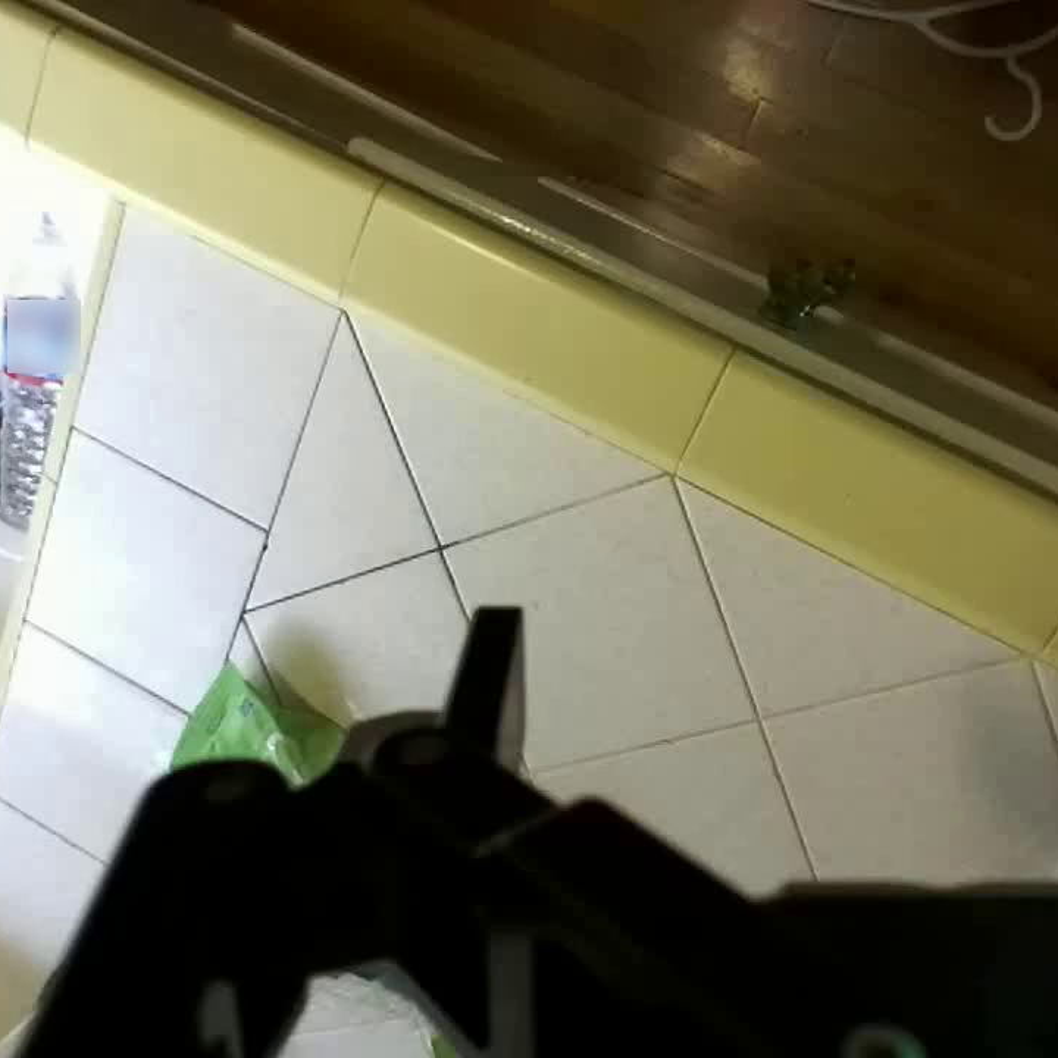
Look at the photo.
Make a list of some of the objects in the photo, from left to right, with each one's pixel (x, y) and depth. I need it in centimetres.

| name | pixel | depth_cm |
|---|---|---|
| clear plastic bottle | [41, 304] | 64.2 |
| green plastic bag | [234, 720] | 48.9 |

